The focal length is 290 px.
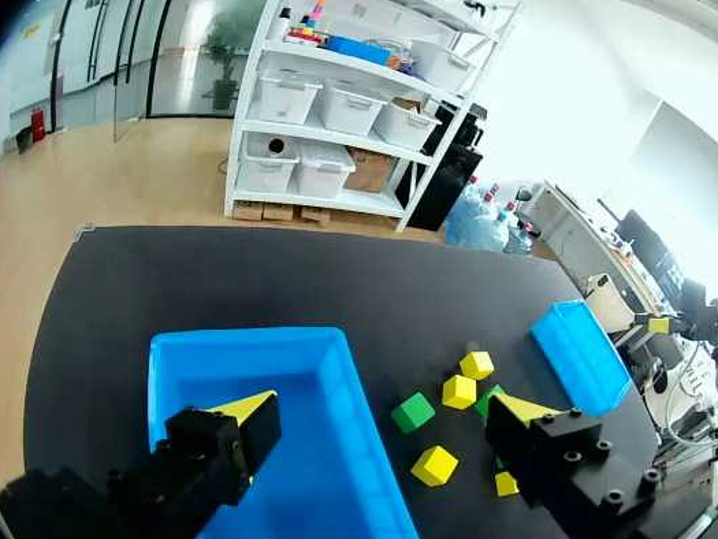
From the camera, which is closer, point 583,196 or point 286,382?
point 286,382

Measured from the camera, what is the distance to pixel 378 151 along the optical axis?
56.82 inches

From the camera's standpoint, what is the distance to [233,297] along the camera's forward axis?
0.317 metres

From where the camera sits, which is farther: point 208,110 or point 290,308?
point 208,110

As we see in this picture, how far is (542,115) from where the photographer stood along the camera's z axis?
206.8 cm

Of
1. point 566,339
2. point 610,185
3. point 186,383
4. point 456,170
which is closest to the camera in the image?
point 186,383

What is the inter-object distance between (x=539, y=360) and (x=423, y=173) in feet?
4.902

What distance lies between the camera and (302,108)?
3.924ft

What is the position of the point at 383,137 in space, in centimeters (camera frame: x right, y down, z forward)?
(12.3, -72.9, 146.5)

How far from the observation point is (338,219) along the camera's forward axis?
1.801 m

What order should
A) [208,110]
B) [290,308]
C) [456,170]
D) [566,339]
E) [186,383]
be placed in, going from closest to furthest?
[186,383] < [290,308] < [566,339] < [456,170] < [208,110]

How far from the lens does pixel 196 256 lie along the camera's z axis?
33.7 cm

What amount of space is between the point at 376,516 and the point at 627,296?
119.63 inches

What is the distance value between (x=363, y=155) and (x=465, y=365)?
4.836ft

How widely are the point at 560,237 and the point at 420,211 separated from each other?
81.55 inches

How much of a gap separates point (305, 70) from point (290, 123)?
0.503m

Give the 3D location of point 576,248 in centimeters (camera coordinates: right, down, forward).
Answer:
(242.1, -29.2, 255.9)

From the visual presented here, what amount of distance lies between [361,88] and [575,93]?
2305mm

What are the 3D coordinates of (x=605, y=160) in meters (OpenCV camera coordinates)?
(3.031, -1.473, 2.439)

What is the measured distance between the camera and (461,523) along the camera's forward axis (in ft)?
0.649

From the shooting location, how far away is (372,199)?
5.843ft

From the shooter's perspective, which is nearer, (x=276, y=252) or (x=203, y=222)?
(x=276, y=252)

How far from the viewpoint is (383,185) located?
179.3 cm
